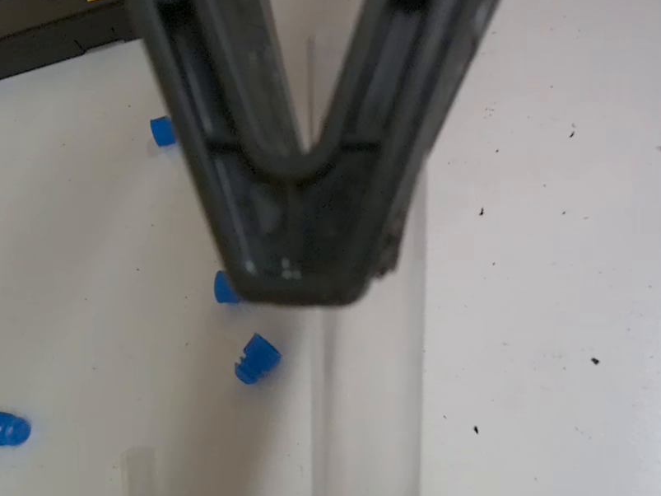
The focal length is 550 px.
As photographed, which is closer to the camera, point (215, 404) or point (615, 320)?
point (615, 320)

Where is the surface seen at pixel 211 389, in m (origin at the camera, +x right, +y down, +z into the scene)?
(-0.058, 0.066, 0.272)

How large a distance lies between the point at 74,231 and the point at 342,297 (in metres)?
0.33

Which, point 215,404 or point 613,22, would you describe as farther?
point 613,22

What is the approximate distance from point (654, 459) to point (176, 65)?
8.73 inches

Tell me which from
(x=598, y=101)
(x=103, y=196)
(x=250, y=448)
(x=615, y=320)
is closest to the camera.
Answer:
(x=615, y=320)

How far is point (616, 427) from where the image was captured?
21.1 cm

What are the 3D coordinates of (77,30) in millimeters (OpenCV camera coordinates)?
(-176, -141, 419)

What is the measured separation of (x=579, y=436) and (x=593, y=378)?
0.079 feet

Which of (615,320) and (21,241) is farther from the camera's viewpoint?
(21,241)

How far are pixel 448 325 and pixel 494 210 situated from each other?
0.06m

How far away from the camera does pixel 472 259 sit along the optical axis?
0.867 ft

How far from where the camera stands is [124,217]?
34.3 centimetres

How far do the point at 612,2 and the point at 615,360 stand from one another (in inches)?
7.85

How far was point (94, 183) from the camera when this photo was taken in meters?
0.37

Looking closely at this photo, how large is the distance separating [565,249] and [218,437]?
183 mm

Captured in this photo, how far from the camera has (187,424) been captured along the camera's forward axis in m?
0.27

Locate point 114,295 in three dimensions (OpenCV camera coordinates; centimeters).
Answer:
(-12.0, 2.6, 31.8)

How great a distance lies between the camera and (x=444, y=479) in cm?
22.1

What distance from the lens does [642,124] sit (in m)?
0.27

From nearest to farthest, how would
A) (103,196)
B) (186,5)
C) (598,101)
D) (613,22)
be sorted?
(186,5)
(598,101)
(613,22)
(103,196)

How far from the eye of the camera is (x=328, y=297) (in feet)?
0.20

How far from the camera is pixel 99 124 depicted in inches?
15.44
